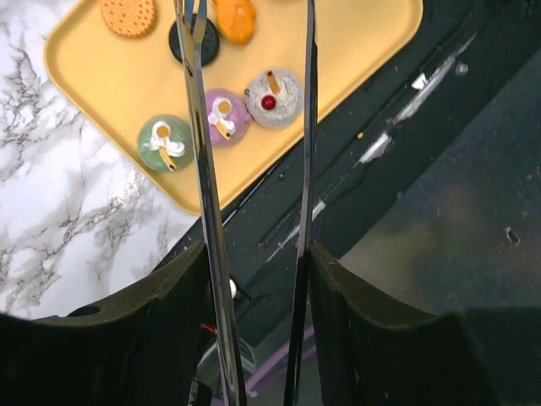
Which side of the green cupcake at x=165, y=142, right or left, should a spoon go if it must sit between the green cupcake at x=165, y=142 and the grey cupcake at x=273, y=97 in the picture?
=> Right
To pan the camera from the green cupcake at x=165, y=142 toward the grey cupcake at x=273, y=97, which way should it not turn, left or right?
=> Left
